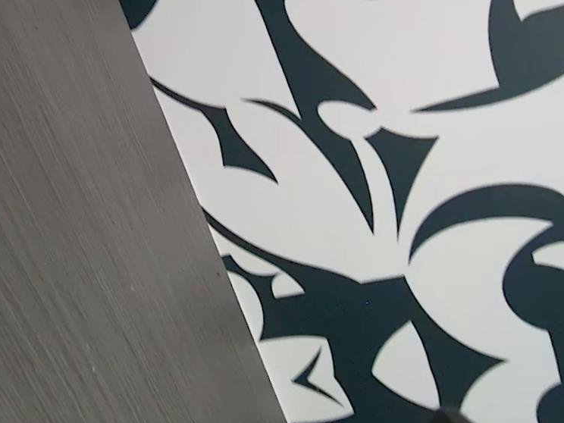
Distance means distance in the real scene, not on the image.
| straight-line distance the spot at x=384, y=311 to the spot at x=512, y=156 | 20.5 centimeters |
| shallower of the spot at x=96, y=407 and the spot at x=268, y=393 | the spot at x=96, y=407 |
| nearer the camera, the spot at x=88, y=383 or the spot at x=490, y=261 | the spot at x=88, y=383 |
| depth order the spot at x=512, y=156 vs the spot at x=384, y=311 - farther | the spot at x=384, y=311 |
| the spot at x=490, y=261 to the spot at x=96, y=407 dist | 40.6 centimeters |
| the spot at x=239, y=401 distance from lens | 55.5 centimeters |
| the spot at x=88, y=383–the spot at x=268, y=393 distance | 32.3 centimeters |
